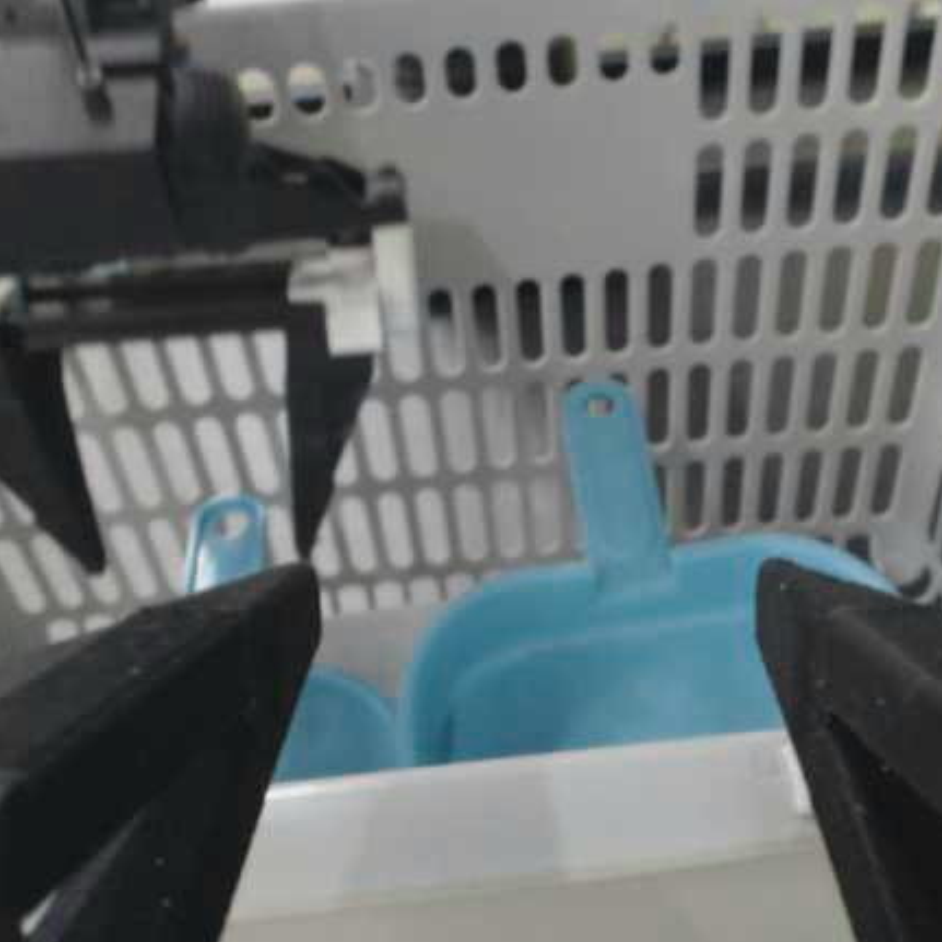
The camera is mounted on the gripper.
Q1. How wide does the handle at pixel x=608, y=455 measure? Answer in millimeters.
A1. 24

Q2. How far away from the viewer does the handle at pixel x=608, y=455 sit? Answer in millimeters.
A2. 438

